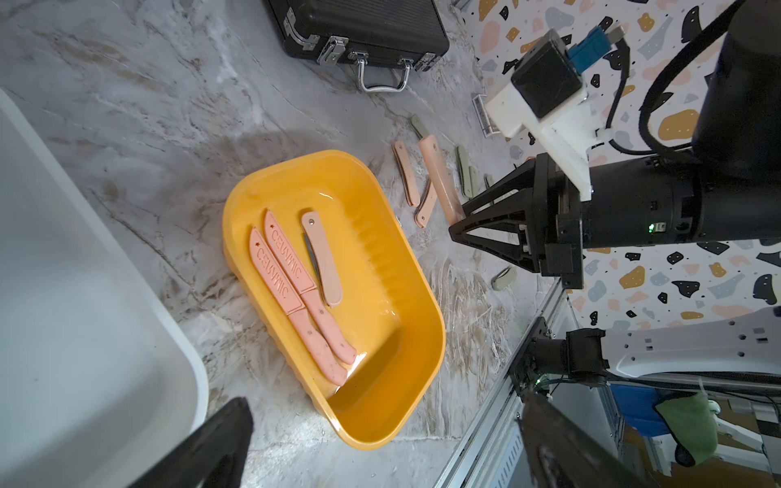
| camera-to-black briefcase distance | 325 millimetres. |
| the white storage box at 63,295 distance along gripper axis | 87 millimetres. |
| jaw tip to the mustard-yellow storage box at 380,337 distance | 241 millimetres. |
| sideways offset of the white storage box at 63,295 from fingertips | Left by 212 millimetres. |
| jaw alignment to the black briefcase | Left by 32 millimetres, up by 163 millimetres. |
